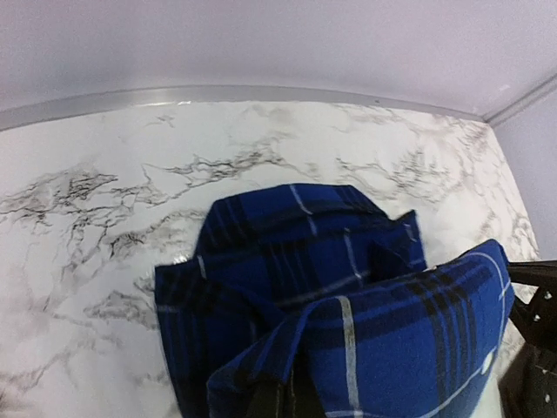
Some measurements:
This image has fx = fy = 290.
[request] does point (369,30) exceed 100 mm in distance from the camera
[reply] yep
[request] Quick check: how far is point (95,82) from point (427,171)?
[reply] 384 mm
[request] Which one is less deep in the scene, point (427,171) or point (193,78)?
[reply] point (193,78)
[request] How far back from the lens is point (446,51)?
[reply] 294 mm
[request] Tell me how far into the scene point (164,149) sits, measured from the camera.
[reply] 220 mm
[request] Does point (393,70) or point (95,82) sit farther from the camera?
[reply] point (393,70)
